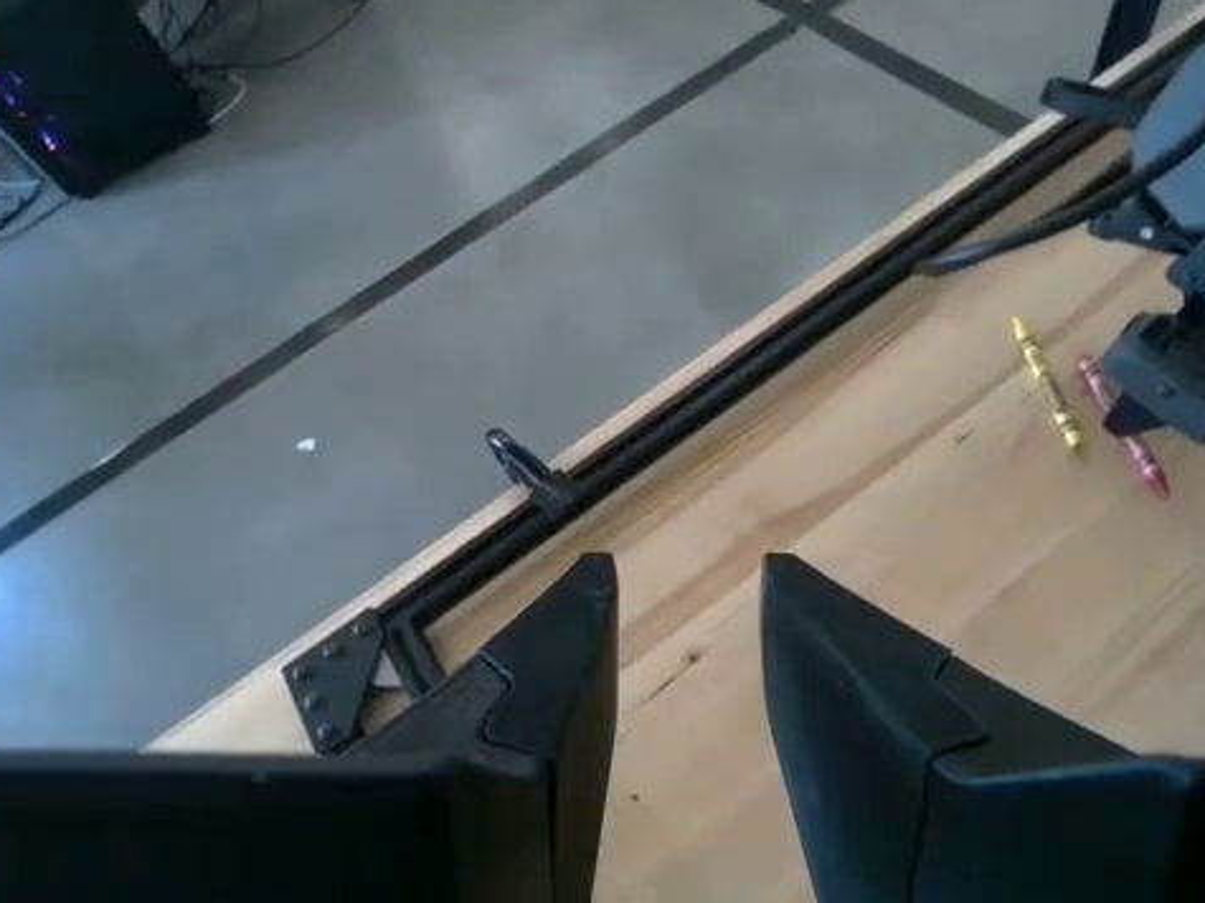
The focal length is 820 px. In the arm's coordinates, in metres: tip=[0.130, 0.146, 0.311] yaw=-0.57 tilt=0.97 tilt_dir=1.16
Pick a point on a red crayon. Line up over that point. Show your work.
Red crayon: at (1150, 467)
Spot straight below the gripper: (811, 892)
Error right in the picture ≈ 0.202 m
Error up in the picture ≈ 0.192 m
Picture right, in the arm's axes = (cos(yaw), sin(yaw)) = (cos(-0.57), sin(-0.57)) = (0.842, -0.540)
Picture up, in the arm's axes = (-sin(yaw), cos(yaw)) = (0.540, 0.842)
Move = error right × picture right + error up × picture up = 0.202 × (0.842, -0.540) + 0.192 × (0.540, 0.842) = (0.274, 0.053) m
Goal = tip + move = (0.130, 0.146) + (0.274, 0.053) = (0.404, 0.199) m
Distance to move = √(0.274² + 0.053²) = 0.279 m
Lined up to begin with (within 0.02 m)? 0.279 ≥ 0.02, so no
